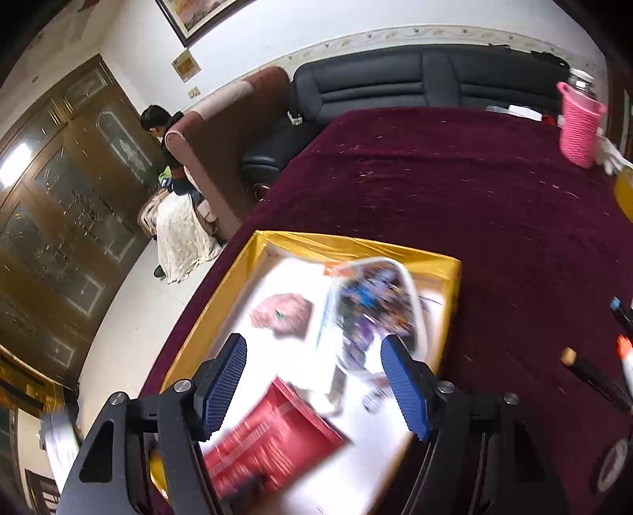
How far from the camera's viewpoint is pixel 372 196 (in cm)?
31.7

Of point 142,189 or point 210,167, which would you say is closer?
point 210,167

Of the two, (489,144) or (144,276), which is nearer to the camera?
(489,144)

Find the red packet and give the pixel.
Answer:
[277,432]

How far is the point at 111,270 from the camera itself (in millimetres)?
2101

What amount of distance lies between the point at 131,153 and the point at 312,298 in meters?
3.137

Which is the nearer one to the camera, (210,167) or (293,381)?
(293,381)

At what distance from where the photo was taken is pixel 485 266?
0.202m

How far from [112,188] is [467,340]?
10.347 feet

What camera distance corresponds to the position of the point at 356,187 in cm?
33.9

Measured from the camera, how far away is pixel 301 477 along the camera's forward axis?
15.2cm

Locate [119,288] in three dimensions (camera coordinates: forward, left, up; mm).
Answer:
(2189, 2274, -178)

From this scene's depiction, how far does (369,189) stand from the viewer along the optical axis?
0.327 meters

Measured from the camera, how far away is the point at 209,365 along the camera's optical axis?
87mm

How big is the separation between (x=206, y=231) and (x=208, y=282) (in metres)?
1.388

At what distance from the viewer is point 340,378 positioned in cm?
18.9

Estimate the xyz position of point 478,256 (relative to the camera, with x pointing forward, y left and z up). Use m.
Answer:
(0.211, -0.173, 0.018)

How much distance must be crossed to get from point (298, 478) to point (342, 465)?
0.134 ft
